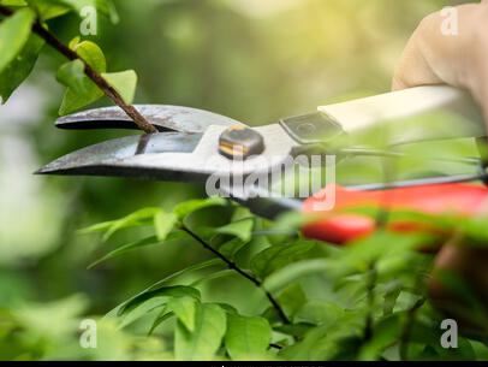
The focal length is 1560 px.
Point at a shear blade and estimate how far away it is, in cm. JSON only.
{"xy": [152, 114], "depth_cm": 66.7}
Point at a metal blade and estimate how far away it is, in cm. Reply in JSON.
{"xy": [174, 158], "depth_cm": 59.9}
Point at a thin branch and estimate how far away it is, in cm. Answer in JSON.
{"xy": [239, 272], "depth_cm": 62.0}
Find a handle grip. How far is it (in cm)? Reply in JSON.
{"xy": [390, 202], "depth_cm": 54.4}
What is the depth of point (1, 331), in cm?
51.8
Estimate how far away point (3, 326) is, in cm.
51.8
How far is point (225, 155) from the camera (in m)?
0.600
